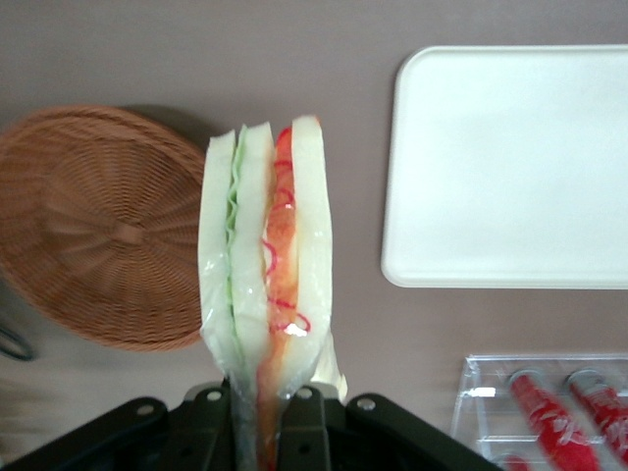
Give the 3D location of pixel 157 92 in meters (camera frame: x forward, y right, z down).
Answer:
(0.389, -0.164, -0.152)

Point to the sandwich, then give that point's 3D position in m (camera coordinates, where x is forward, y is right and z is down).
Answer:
(265, 261), at (0.139, -0.019, 0.008)

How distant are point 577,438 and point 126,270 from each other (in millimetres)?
577

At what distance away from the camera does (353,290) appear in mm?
490

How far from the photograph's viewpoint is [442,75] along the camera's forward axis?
37.1cm

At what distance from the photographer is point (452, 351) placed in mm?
531

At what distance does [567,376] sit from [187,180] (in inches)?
22.64

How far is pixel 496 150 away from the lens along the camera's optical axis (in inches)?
15.83

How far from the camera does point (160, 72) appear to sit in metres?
0.381

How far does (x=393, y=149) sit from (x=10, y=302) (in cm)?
54.4

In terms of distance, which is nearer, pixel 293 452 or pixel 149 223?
pixel 293 452

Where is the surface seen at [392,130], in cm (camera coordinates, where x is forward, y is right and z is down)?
(39.6, 8.0, -11.4)

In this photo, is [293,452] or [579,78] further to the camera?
[579,78]

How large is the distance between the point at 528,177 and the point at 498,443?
0.442 meters

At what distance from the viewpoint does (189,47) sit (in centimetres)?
37.0

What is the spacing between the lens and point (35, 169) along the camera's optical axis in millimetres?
408

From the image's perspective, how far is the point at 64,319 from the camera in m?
0.462
